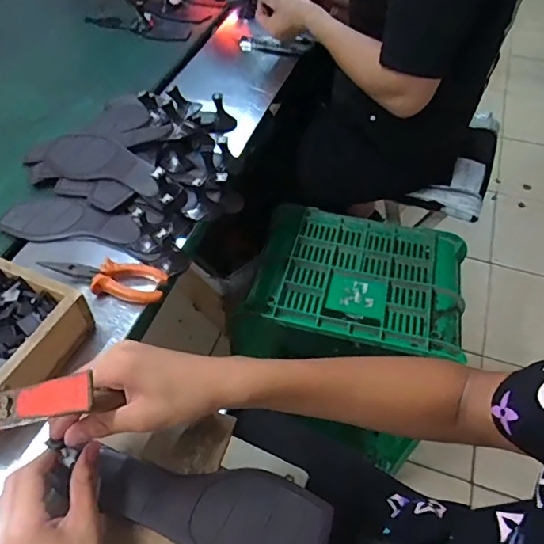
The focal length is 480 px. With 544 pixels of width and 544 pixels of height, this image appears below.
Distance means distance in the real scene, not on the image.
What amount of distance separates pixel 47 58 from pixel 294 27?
1.618ft

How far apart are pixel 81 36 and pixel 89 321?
75.9cm

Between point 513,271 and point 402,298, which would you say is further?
point 513,271

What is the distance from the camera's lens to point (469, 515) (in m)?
0.445

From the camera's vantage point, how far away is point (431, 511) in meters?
0.479

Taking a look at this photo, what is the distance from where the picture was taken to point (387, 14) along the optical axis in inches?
41.49

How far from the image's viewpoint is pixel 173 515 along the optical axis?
388 millimetres

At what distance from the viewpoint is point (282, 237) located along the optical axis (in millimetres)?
952

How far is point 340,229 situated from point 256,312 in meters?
0.265

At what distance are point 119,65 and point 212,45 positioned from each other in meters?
0.219

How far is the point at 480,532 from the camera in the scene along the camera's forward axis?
0.409 m

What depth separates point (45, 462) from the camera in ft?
1.158

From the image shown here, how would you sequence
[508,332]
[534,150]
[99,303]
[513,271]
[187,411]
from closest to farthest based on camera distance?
[187,411] < [99,303] < [508,332] < [513,271] < [534,150]

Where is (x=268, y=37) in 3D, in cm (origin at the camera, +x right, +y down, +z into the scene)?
(-0.8, -45.1, 95.1)

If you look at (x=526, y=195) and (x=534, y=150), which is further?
(x=534, y=150)

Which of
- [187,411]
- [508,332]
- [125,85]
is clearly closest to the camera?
[187,411]

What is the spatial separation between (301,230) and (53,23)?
28.34 inches

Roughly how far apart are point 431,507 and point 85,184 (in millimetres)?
597

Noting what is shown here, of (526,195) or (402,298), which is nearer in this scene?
(402,298)

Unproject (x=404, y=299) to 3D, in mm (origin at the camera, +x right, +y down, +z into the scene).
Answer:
(237, 51, 871)

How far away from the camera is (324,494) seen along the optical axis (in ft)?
1.807

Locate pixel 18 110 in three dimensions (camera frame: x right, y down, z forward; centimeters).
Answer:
(-43.9, -27.9, 83.2)

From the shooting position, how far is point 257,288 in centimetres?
87.7
